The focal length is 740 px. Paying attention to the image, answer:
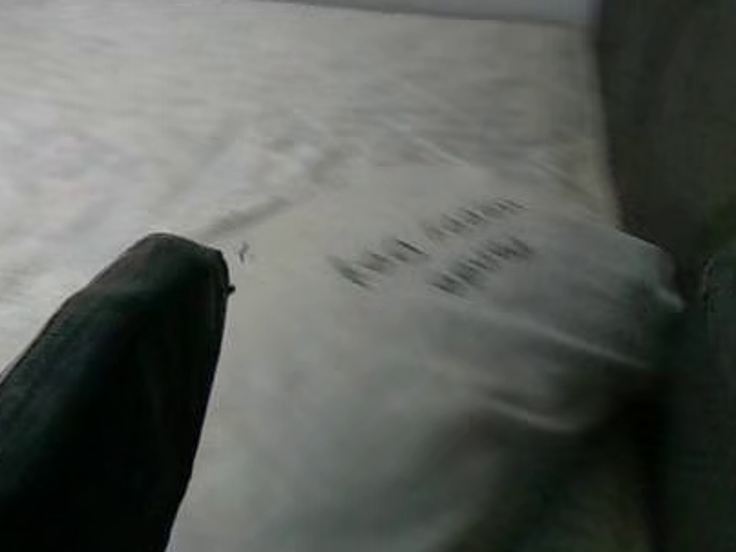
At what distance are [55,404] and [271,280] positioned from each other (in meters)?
0.397

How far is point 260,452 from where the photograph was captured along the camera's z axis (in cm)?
37.5

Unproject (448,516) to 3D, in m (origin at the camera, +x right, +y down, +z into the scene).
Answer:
(0.042, 0.123, 0.394)

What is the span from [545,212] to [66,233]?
513 millimetres

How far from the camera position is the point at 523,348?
455 mm

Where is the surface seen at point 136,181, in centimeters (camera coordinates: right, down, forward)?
(-27.0, -11.1, 88.0)

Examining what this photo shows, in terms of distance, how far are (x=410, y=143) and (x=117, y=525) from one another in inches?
35.69

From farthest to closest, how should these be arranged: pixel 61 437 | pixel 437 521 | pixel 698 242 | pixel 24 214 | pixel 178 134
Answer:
pixel 178 134
pixel 24 214
pixel 698 242
pixel 437 521
pixel 61 437

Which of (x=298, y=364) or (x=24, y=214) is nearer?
(x=298, y=364)

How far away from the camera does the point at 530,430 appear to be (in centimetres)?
43.8

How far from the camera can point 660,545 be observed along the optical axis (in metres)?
0.476

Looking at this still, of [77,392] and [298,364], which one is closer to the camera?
[77,392]

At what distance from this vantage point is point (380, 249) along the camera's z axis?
48.5 cm

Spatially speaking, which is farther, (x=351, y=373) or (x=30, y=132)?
(x=30, y=132)

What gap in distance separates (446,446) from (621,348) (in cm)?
17.0

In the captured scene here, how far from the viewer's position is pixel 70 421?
0.213ft

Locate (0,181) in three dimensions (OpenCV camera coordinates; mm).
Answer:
(-423, -110, 879)

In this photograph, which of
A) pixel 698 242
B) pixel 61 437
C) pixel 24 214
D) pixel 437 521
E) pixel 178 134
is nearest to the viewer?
pixel 61 437

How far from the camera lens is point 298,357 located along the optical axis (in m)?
0.414

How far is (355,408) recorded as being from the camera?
39.7cm

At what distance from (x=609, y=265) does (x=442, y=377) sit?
181 millimetres

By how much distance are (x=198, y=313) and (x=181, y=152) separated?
882 mm

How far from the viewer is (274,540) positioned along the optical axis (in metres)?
0.351
